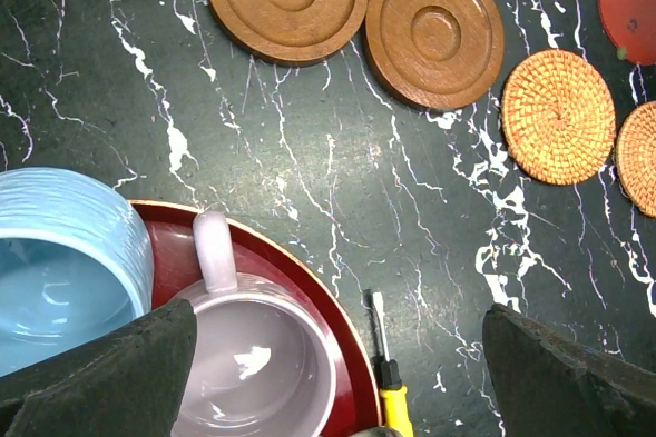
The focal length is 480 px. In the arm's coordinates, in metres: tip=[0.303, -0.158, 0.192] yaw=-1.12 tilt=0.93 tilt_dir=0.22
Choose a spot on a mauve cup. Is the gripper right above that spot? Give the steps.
Mauve cup: at (257, 401)
Going straight down, the gripper lands at: (282, 289)
Gap right in the image ≈ -0.009 m
Gap up in the image ≈ -0.064 m
Image right, in the arm's axes = (cos(yaw), sin(yaw)) = (cos(-1.12), sin(-1.12)) = (0.436, -0.900)
Image up, in the arm's axes = (-sin(yaw), cos(yaw)) = (0.900, 0.436)
Move = gap right · image right + gap up · image up = -0.009 · (0.436, -0.900) + (-0.064) · (0.900, 0.436) = (-0.062, -0.020) m
Goal = tip + move = (0.303, -0.158) + (-0.062, -0.020) = (0.241, -0.178) m
Length of the move = √((-0.062)² + (-0.020)²) = 0.065 m
Lined up (within 0.02 m)? 0.065 ≥ 0.02, so no
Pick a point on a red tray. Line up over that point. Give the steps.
Red tray: at (264, 259)
Going straight down, the gripper lands at: (282, 289)
Gap right in the image ≈ 0.000 m
Gap up in the image ≈ 0.016 m
Image right, in the arm's axes = (cos(yaw), sin(yaw)) = (cos(-1.12), sin(-1.12)) = (0.436, -0.900)
Image up, in the arm's axes = (-sin(yaw), cos(yaw)) = (0.900, 0.436)
Move = gap right · image right + gap up · image up = 0.000 · (0.436, -0.900) + 0.016 · (0.900, 0.436) = (0.014, 0.007) m
Goal = tip + move = (0.303, -0.158) + (0.014, 0.007) = (0.317, -0.151) m
Length of the move = √(0.014² + 0.007²) = 0.016 m
Lined up before moving (within 0.02 m)? 0.016 < 0.02, so yes
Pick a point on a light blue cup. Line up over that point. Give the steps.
Light blue cup: at (25, 278)
Going straight down, the gripper lands at: (282, 289)
Gap right in the image ≈ -0.131 m
Gap up in the image ≈ 0.005 m
Image right, in the arm's axes = (cos(yaw), sin(yaw)) = (cos(-1.12), sin(-1.12)) = (0.436, -0.900)
Image up, in the arm's axes = (-sin(yaw), cos(yaw)) = (0.900, 0.436)
Move = gap right · image right + gap up · image up = -0.131 · (0.436, -0.900) + 0.005 · (0.900, 0.436) = (-0.053, 0.120) m
Goal = tip + move = (0.303, -0.158) + (-0.053, 0.120) = (0.250, -0.038) m
Length of the move = √((-0.053)² + 0.120²) = 0.131 m
Lined up before moving (within 0.02 m)? 0.131 ≥ 0.02, so no
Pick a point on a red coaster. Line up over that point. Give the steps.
Red coaster: at (637, 6)
Going straight down, the gripper lands at: (282, 289)
Gap right in the image ≈ 0.316 m
Gap up in the image ≈ 0.233 m
Image right, in the arm's axes = (cos(yaw), sin(yaw)) = (cos(-1.12), sin(-1.12)) = (0.436, -0.900)
Image up, in the arm's axes = (-sin(yaw), cos(yaw)) = (0.900, 0.436)
Move = gap right · image right + gap up · image up = 0.316 · (0.436, -0.900) + 0.233 · (0.900, 0.436) = (0.347, -0.183) m
Goal = tip + move = (0.303, -0.158) + (0.347, -0.183) = (0.650, -0.341) m
Length of the move = √(0.347² + (-0.183)²) = 0.392 m
Lined up before moving (within 0.02 m)? 0.392 ≥ 0.02, so no
